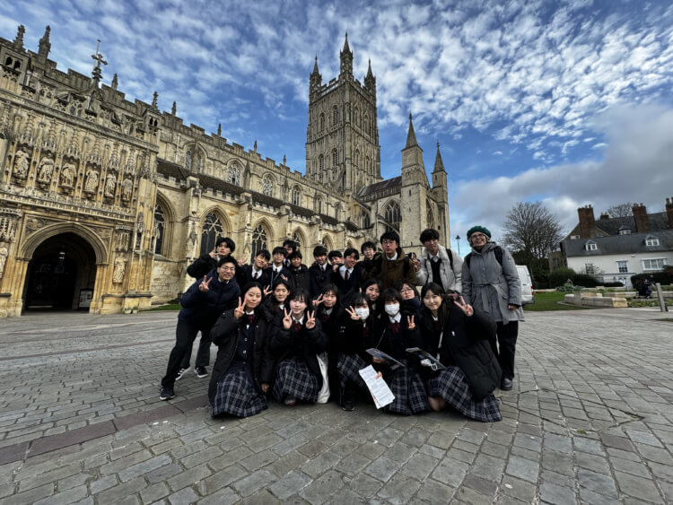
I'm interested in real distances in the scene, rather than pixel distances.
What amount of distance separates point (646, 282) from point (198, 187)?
104 ft

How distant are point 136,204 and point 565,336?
20.6 meters

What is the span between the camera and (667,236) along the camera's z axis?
30844 mm

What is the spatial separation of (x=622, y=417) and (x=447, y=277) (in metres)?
2.27

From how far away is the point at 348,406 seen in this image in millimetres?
3199

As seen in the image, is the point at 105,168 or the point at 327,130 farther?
the point at 327,130

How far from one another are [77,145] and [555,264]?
5236cm

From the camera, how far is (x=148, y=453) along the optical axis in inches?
90.7

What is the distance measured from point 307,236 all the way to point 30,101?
19.6m

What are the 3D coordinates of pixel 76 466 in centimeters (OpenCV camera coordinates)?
(-204, 168, 212)

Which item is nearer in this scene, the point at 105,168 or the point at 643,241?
the point at 105,168

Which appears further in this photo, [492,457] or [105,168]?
[105,168]

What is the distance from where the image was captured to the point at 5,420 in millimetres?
2920

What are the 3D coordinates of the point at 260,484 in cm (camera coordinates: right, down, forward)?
(-53, 163, 190)

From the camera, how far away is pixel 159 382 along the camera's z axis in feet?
13.7

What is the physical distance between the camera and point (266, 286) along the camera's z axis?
4.74 metres

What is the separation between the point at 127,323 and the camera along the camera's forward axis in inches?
432

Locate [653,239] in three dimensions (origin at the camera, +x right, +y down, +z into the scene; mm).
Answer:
(36487, -1548, 31062)

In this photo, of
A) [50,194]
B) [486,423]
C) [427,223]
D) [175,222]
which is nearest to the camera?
[486,423]

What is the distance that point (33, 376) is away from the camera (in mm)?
4387

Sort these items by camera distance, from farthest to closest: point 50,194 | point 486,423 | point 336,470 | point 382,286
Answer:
point 50,194, point 382,286, point 486,423, point 336,470

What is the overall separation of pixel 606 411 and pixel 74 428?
5590mm

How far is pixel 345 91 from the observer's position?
47781 mm
